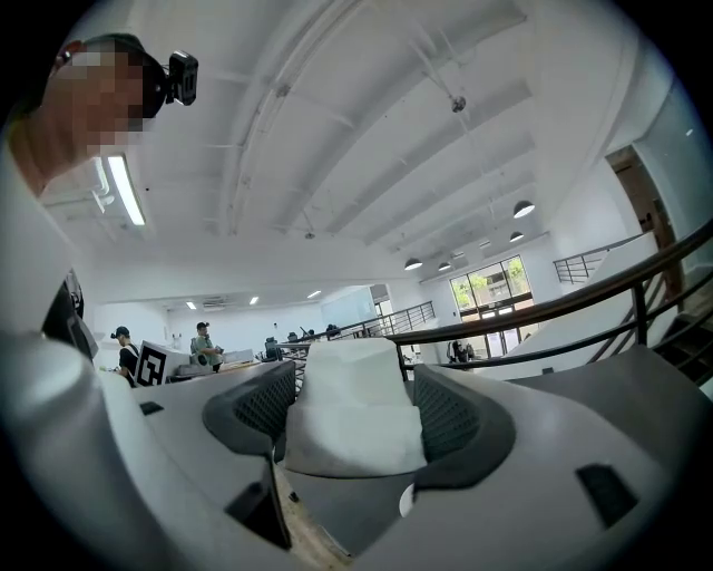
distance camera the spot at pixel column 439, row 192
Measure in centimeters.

Approximately 405.8 cm.

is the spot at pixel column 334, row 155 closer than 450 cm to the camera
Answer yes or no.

yes

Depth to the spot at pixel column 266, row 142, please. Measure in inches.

Maybe 64.6 in.

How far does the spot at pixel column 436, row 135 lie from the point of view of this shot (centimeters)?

It's 238.1 cm away.

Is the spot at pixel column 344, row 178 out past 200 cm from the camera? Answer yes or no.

yes

